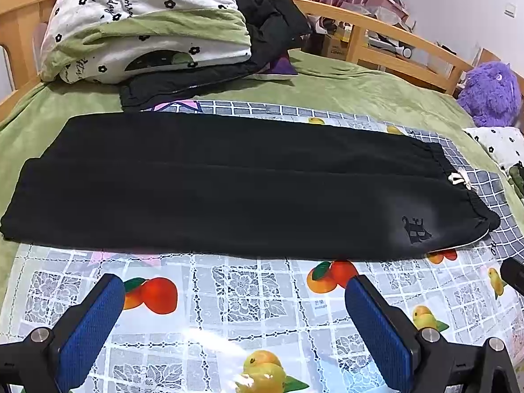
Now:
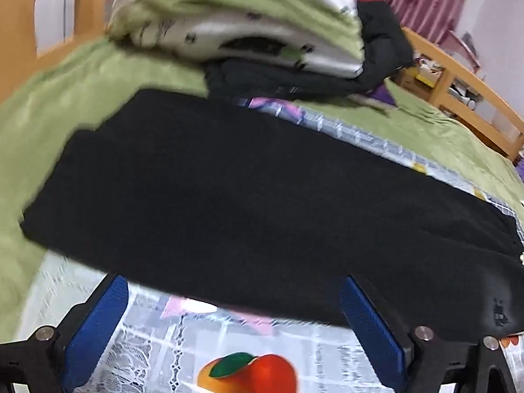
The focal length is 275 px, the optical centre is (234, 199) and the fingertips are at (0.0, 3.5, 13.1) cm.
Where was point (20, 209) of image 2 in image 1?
out of view
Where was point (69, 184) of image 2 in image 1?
[27, 198]
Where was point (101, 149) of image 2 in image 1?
[45, 170]
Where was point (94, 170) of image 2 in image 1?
[41, 184]
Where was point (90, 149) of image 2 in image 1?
[37, 171]
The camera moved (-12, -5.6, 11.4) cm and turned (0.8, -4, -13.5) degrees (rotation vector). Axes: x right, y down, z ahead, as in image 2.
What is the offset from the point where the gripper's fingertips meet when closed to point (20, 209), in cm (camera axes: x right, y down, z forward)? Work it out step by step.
Match in image 1: out of view, so can't triangulate
Depth ≈ 24.1 cm
Right of the camera ≈ -24.3 cm
Down from the camera ≈ 1.1 cm
From the fingertips = (right, down, depth) - fingertips = (-24.3, 1.1, 24.1) - (0.0, 3.5, 13.1) = (-24.3, -2.4, 11.0) cm
Is that point where the fingertips would close? no
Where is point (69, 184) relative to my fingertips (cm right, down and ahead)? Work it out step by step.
Match in image 1: (27, 198)
Lens distortion: too large to triangulate
Depth ≈ 25.3 cm
Right of the camera ≈ -17.5 cm
Down from the camera ≈ -1.6 cm
From the fingertips = (right, down, depth) - fingertips = (-17.5, -1.6, 25.3) - (0.0, 3.5, 13.1) = (-17.5, -5.1, 12.2) cm
Is that point where the fingertips would close? no
